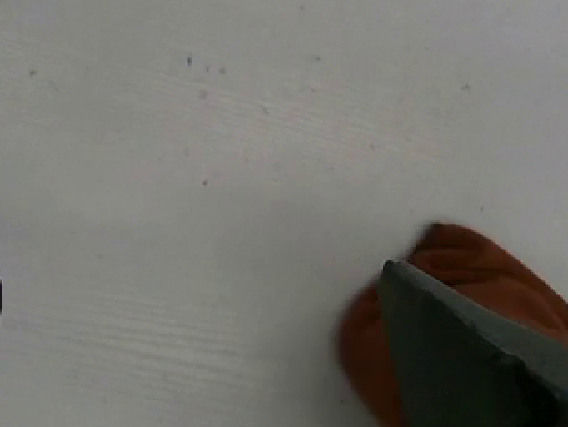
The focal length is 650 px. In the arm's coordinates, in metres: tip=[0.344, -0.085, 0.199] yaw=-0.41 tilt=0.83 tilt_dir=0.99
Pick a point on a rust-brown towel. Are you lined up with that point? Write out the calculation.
Rust-brown towel: pixel (462, 259)
Going straight down, the gripper lands at: (138, 202)
Offset right in the image: about 0.176 m
Offset up in the image: about -0.034 m
Image right, in the arm's axes = (cos(yaw), sin(yaw)) = (cos(-0.41), sin(-0.41)) = (0.917, -0.399)
Image up, in the arm's axes = (-sin(yaw), cos(yaw)) = (0.399, 0.917)
Move = offset right * image right + offset up * image up = 0.176 * (0.917, -0.399) + (-0.034) * (0.399, 0.917) = (0.148, -0.101) m
Target = tip + move = (0.344, -0.085) + (0.148, -0.101) = (0.492, -0.186) m
Length of the move = sqrt(0.148^2 + (-0.101)^2) = 0.179 m
Lined up (within 0.02 m)? 0.179 >= 0.02, so no
